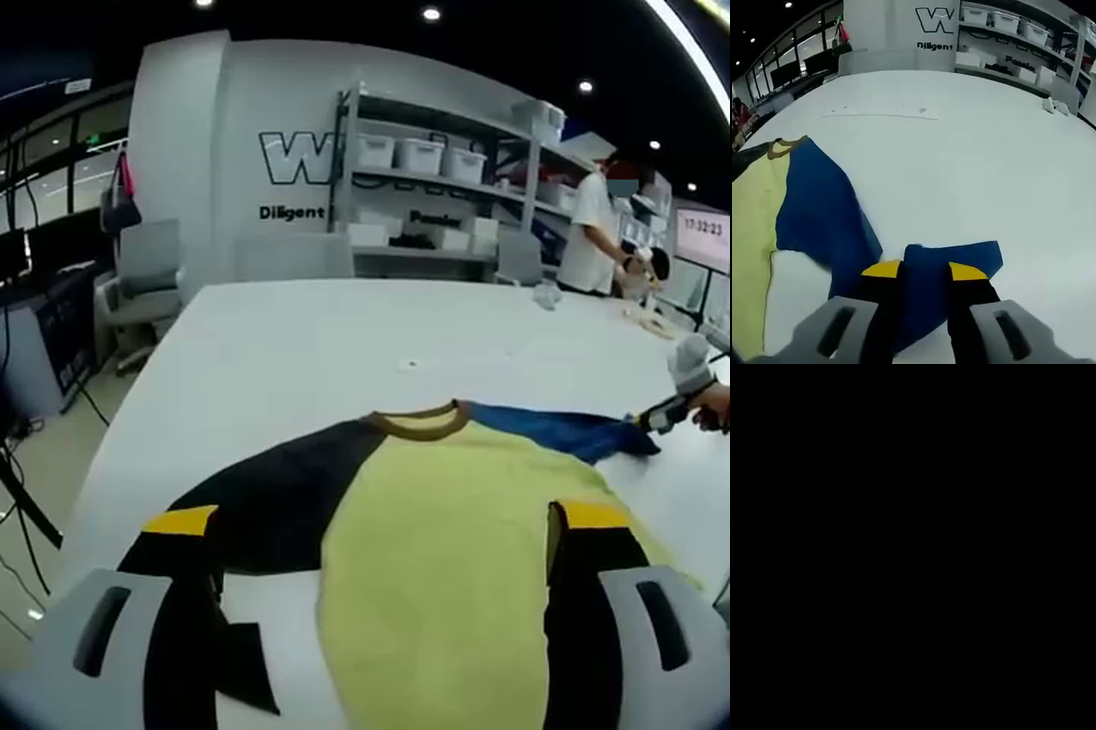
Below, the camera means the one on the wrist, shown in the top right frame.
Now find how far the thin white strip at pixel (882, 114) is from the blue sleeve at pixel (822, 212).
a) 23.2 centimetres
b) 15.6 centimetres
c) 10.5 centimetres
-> a) 23.2 centimetres
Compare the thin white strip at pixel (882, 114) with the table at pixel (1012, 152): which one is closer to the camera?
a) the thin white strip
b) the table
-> b) the table
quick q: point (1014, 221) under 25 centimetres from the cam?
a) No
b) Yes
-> b) Yes
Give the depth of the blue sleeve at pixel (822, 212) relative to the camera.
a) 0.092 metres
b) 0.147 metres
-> b) 0.147 metres
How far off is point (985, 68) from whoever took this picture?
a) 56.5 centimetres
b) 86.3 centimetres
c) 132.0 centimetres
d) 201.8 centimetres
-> c) 132.0 centimetres
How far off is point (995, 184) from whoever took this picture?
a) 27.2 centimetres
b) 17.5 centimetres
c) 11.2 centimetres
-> b) 17.5 centimetres
